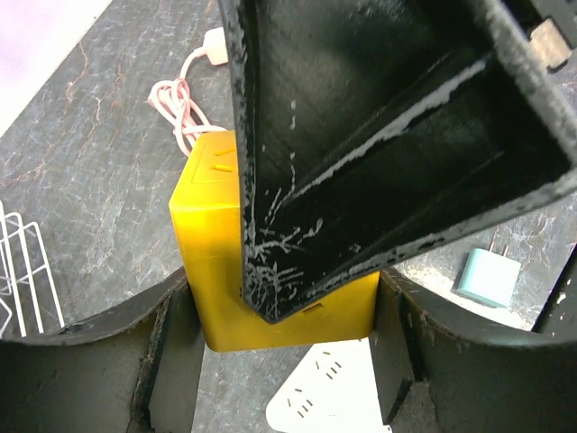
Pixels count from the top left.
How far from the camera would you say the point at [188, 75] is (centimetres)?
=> Its depth is about 48.0 cm.
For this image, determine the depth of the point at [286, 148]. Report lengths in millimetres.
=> It's 73 mm away.
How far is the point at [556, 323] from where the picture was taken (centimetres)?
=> Looks like 32.0 cm.
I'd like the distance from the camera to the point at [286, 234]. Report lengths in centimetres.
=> Depth: 8.2 cm.
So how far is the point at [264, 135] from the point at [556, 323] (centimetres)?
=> It comes to 36.7 cm.
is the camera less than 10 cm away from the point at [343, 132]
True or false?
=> true
